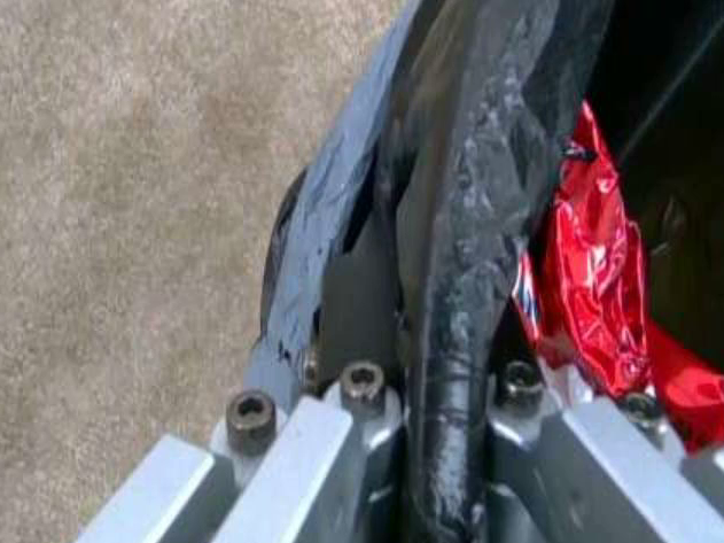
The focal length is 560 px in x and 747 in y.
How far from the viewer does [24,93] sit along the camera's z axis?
30.6 centimetres

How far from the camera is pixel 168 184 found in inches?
13.24

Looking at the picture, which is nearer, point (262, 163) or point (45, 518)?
point (45, 518)

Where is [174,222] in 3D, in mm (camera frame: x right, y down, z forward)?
(-113, -22, 335)

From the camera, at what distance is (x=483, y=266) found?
0.090m

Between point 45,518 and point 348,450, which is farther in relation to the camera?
point 45,518

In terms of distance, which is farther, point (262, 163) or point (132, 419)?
point (262, 163)

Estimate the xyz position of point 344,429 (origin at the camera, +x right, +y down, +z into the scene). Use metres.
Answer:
(-0.003, 0.017, 0.082)

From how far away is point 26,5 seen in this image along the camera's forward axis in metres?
0.313

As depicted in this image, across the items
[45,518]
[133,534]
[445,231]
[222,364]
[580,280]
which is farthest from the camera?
[222,364]

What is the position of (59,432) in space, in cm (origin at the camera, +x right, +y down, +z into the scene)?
(-15.8, 6.3, 29.0)

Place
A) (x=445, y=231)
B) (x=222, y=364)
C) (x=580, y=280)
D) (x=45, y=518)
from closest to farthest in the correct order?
(x=445, y=231) < (x=580, y=280) < (x=45, y=518) < (x=222, y=364)

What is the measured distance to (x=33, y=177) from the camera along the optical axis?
0.992 feet

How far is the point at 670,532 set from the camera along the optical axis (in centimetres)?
6.5

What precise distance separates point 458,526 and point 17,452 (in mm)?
274

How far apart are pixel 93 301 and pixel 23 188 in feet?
0.192

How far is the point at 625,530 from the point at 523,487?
0.022 meters

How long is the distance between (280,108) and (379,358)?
299 mm

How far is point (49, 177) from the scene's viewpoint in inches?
12.05

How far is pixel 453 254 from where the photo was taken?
0.089 metres

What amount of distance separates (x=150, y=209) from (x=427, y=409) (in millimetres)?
280

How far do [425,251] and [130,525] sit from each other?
5.2cm

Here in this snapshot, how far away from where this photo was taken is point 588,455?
7.6 cm
